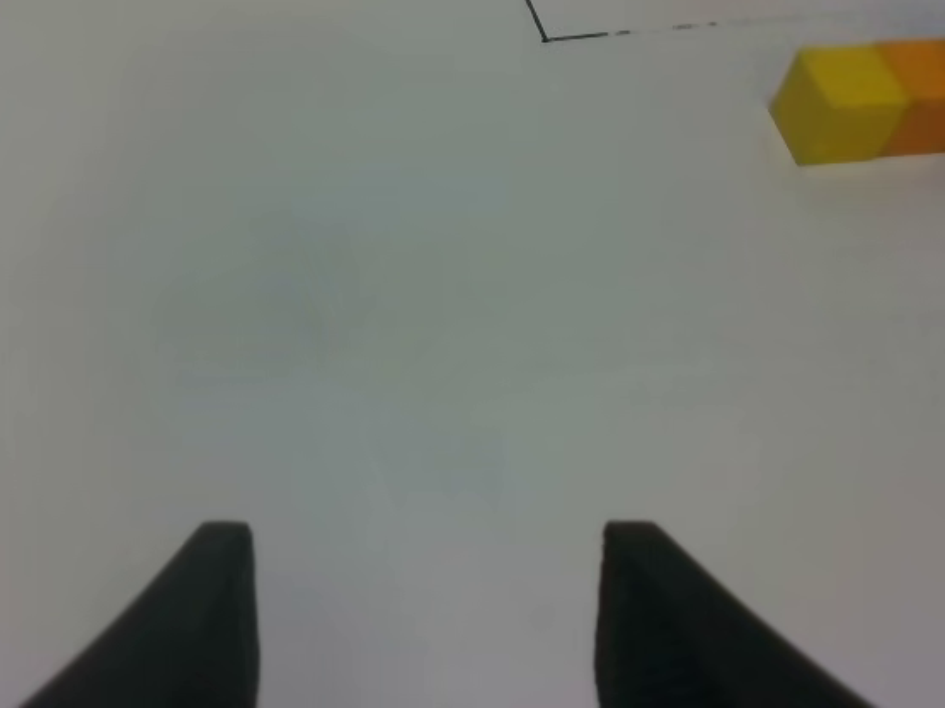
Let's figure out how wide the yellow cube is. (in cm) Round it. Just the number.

6

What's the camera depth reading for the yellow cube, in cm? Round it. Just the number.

48

